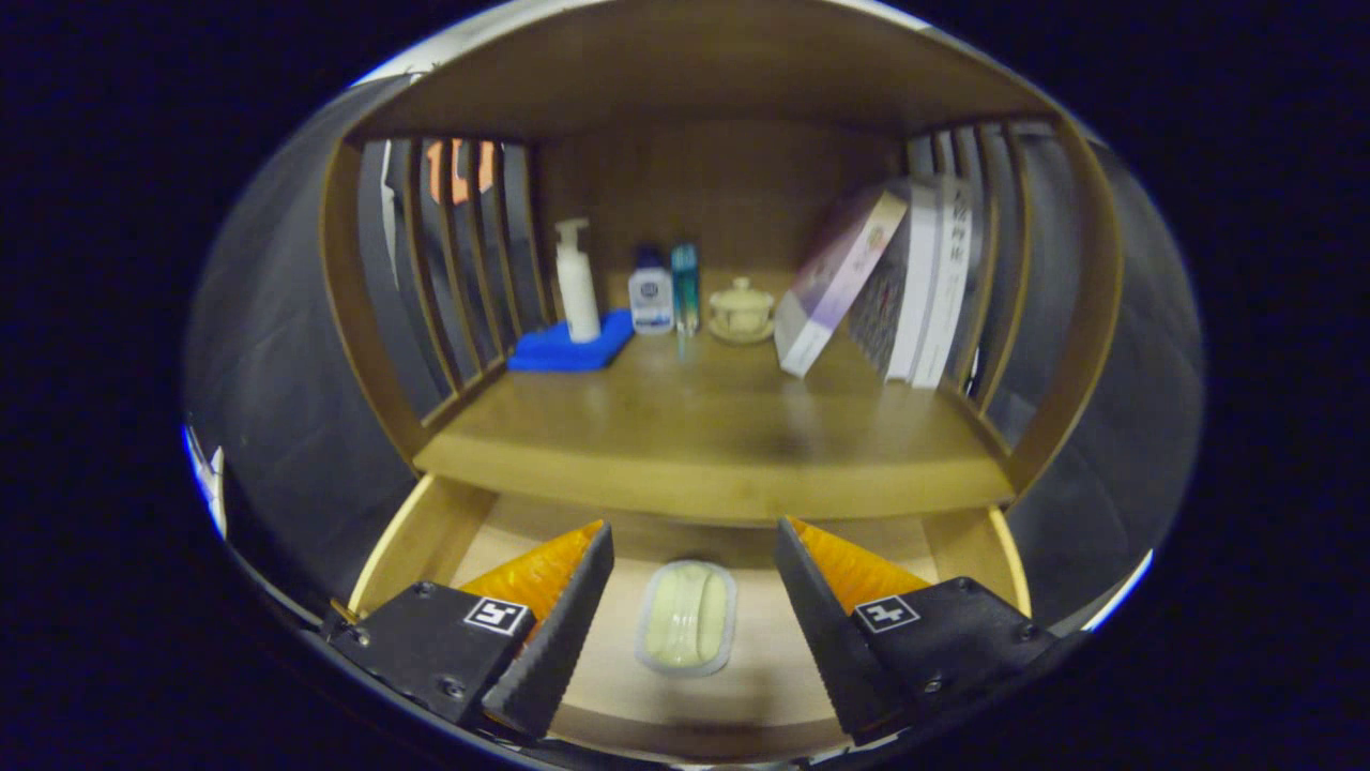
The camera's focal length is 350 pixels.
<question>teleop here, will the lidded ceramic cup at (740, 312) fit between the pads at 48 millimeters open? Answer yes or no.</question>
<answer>No</answer>
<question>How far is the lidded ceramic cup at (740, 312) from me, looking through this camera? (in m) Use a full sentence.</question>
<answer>The estimated depth of the lidded ceramic cup at (740, 312) from the camera is 0.412 meters.</answer>
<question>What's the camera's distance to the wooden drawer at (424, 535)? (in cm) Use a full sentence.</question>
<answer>The camera is separated from the wooden drawer at (424, 535) by 23.1 centimeters.</answer>
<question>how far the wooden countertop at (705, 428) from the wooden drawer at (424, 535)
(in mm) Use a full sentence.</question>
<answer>A string stretched from the wooden countertop at (705, 428) to the wooden drawer at (424, 535) would measure 298 millimeters.</answer>
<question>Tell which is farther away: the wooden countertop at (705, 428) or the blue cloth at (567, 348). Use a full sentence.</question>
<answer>Of the wooden countertop at (705, 428) and the blue cloth at (567, 348), the more remote from the camera is the blue cloth.</answer>
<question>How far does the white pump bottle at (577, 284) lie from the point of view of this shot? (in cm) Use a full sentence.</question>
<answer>The white pump bottle at (577, 284) sits 41.9 centimeters from the camera.</answer>
